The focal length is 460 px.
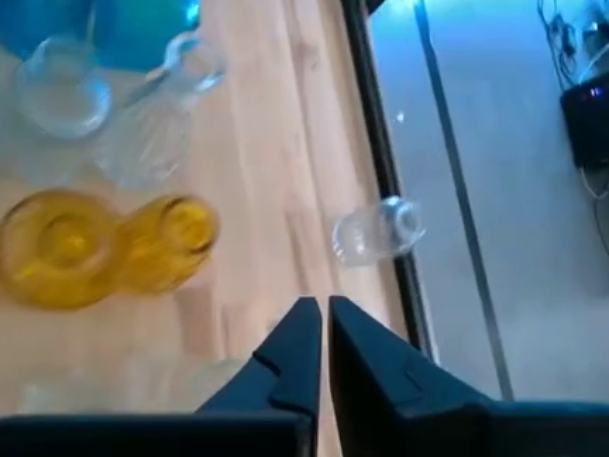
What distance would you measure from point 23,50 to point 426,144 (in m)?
1.898

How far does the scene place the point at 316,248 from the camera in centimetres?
50.6

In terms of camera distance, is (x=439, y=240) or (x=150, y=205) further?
(x=439, y=240)

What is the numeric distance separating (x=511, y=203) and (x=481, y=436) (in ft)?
8.096

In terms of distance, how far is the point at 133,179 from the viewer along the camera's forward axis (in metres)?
0.351

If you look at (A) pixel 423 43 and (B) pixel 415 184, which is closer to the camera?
(B) pixel 415 184

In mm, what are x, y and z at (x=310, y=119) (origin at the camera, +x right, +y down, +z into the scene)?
(7, -129, 547)

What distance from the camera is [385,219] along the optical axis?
1.530ft

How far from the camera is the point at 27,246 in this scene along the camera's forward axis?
0.233 m

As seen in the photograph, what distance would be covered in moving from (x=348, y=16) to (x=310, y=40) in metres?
0.081

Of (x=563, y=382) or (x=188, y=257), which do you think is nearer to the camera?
(x=188, y=257)

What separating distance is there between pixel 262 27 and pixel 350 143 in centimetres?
17.1

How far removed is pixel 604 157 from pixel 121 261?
9.959 ft

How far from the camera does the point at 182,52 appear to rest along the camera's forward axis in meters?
0.255

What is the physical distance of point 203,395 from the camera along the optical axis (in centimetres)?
39.9

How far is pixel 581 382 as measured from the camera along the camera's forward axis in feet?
7.383

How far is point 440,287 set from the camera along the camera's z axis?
1895 millimetres

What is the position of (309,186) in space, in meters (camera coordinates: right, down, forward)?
(0.005, -0.047, 0.522)

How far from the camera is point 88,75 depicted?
24.5 centimetres

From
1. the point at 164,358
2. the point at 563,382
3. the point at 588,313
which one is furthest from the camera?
the point at 588,313

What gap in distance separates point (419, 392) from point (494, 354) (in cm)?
212.1

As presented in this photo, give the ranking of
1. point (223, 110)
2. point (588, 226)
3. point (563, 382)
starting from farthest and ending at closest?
point (588, 226), point (563, 382), point (223, 110)

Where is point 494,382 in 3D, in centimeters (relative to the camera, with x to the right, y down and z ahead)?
(78.6, 64.3, 192.4)
